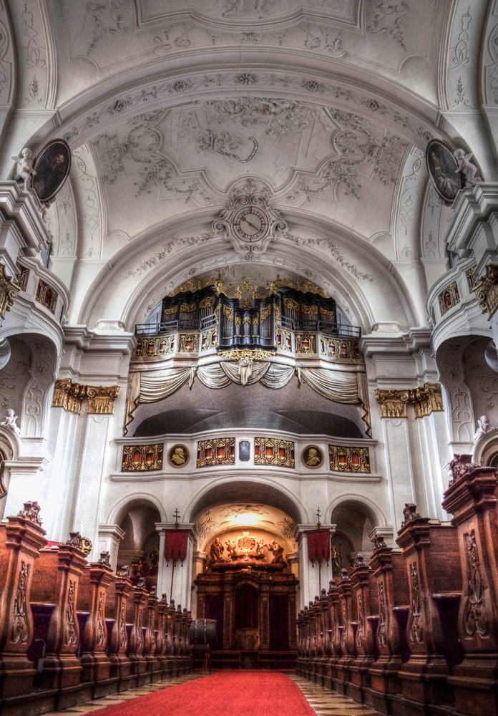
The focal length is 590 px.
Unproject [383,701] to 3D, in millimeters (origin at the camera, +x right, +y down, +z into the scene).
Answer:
(965, 2469, 4242)

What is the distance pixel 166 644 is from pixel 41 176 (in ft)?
26.6

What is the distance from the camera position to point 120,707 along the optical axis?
15.0 feet

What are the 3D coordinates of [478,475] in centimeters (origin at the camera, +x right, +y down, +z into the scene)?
(121, 62, 310)

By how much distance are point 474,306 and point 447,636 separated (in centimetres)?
745

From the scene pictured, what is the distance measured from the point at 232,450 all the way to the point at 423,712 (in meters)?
10.8

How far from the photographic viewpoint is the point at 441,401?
44.0 feet

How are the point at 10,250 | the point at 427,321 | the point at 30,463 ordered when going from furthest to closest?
the point at 427,321, the point at 30,463, the point at 10,250

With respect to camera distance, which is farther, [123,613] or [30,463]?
[30,463]

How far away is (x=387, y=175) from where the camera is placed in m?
14.5

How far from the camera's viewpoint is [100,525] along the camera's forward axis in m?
13.1

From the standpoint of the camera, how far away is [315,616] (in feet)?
30.3

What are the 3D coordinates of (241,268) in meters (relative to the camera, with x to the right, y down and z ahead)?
(-0.24, -2.81, 18.47)

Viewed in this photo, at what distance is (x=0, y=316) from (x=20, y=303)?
178 cm

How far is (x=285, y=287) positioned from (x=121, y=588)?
479 inches

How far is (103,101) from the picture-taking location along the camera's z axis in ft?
37.1

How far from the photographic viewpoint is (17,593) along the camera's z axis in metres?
4.19

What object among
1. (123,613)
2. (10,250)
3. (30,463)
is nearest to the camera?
(123,613)

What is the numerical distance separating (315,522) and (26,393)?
6.99 meters

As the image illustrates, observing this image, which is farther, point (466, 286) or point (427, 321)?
point (427, 321)

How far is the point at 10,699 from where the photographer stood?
371 cm

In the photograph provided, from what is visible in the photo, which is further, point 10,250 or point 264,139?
point 264,139

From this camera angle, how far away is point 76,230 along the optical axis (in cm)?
1498
